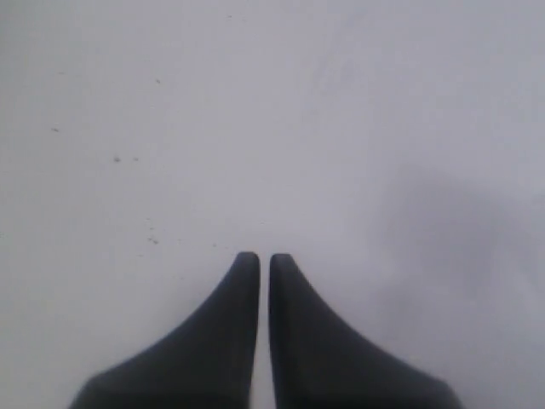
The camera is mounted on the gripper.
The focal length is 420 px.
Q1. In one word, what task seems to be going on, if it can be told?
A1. Unclear

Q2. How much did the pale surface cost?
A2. Can't tell from the photo.

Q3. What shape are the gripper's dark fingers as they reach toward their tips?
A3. Tapered, narrowing to the tips.

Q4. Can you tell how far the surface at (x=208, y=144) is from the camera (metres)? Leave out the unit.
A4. 0.630

